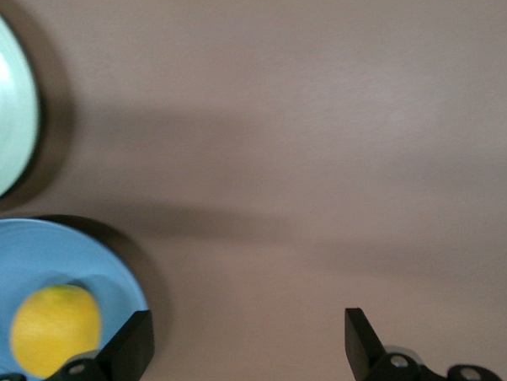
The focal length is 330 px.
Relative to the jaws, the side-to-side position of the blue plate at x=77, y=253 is 167 mm left.
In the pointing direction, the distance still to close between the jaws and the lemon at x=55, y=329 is 99 mm.
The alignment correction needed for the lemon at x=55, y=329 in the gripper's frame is 168 mm left and 64 mm down.
